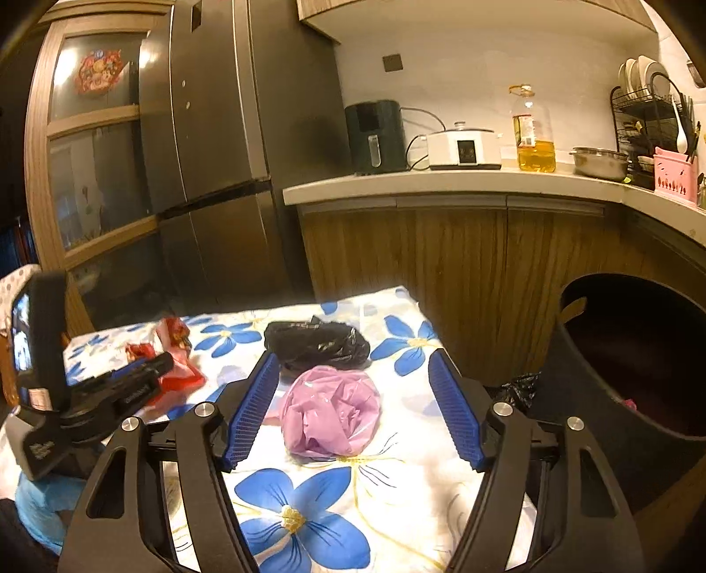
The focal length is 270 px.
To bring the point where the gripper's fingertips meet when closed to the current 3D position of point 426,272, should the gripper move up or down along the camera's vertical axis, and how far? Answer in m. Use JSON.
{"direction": "up", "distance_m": 0.081}

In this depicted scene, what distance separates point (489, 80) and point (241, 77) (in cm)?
97.6

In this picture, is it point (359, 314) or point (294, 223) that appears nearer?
point (359, 314)

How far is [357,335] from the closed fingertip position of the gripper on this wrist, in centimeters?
12.4

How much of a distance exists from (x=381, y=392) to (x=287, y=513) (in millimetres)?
136

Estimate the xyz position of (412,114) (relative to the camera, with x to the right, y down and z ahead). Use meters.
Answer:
(0.268, -0.763, 1.000)

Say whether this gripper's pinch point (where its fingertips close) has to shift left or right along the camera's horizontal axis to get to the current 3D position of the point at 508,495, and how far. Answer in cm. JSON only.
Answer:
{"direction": "right", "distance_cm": 3.5}

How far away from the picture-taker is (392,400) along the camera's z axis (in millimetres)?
220

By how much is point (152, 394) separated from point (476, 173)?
695 millimetres

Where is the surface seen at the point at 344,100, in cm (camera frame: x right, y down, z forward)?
(-3.1, -90.4, 108.2)

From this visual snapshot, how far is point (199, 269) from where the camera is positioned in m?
0.958

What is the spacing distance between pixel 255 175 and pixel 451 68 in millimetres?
962

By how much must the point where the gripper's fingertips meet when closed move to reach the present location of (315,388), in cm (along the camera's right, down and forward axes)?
(-2.5, 3.2, 4.8)

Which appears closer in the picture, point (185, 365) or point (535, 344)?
point (185, 365)

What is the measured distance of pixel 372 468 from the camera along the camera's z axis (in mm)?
157

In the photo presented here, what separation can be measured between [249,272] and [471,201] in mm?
691

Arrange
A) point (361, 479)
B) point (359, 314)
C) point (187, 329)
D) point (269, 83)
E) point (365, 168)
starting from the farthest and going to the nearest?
1. point (365, 168)
2. point (269, 83)
3. point (359, 314)
4. point (187, 329)
5. point (361, 479)

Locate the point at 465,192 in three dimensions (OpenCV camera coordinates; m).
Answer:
(0.283, -0.239, 0.606)

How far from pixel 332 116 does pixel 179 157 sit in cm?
65.9

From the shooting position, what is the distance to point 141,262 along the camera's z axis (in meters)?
1.003

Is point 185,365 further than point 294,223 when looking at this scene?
No

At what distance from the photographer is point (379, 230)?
74.7 centimetres

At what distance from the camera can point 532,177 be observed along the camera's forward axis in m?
0.498

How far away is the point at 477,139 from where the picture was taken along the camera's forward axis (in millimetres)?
713

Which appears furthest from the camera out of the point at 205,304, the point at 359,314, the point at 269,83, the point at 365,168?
the point at 205,304

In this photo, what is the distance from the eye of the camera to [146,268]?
1031 millimetres

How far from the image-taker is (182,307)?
117.2 centimetres
